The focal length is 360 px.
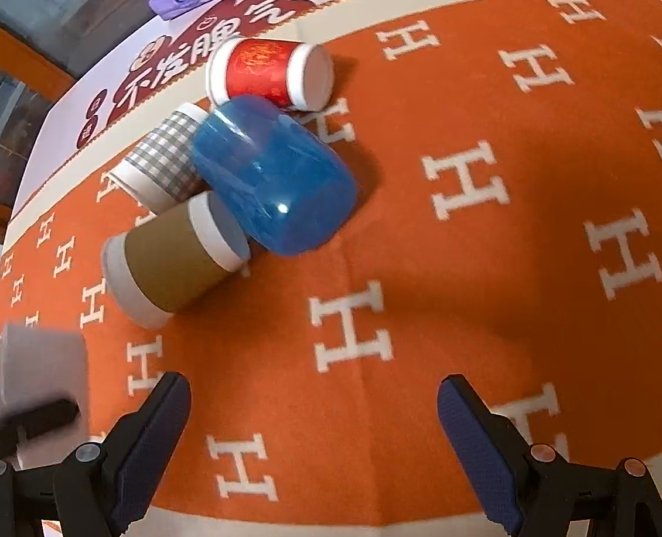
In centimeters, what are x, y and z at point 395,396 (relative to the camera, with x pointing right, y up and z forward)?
(3.6, -7.0, 18.7)

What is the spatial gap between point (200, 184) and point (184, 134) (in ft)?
0.139

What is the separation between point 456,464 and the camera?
0.537ft

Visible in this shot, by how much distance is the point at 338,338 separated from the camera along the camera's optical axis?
0.208 metres

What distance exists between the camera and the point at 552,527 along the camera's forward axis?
4.9 cm

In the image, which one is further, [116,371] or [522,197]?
[116,371]

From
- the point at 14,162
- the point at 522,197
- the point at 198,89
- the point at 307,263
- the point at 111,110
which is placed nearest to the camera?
the point at 522,197

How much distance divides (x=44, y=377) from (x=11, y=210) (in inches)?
52.98

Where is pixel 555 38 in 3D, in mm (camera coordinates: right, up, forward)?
(188, 192, 208)

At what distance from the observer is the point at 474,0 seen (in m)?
0.247

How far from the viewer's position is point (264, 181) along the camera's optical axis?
193 mm

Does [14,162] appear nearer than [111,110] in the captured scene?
No

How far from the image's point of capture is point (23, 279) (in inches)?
15.93

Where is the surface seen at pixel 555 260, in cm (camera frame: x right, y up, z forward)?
(12.7, 0.6, 17.5)

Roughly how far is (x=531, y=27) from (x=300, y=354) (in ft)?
1.055

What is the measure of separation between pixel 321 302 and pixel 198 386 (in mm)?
110

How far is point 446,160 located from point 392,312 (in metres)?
0.103

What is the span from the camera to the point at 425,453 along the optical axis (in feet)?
0.562

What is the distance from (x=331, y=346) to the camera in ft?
0.685

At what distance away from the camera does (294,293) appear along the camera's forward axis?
227 mm

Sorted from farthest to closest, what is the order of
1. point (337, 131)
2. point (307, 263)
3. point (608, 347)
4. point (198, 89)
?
point (198, 89), point (337, 131), point (307, 263), point (608, 347)

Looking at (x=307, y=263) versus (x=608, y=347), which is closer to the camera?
(x=608, y=347)

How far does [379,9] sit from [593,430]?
14.89 inches
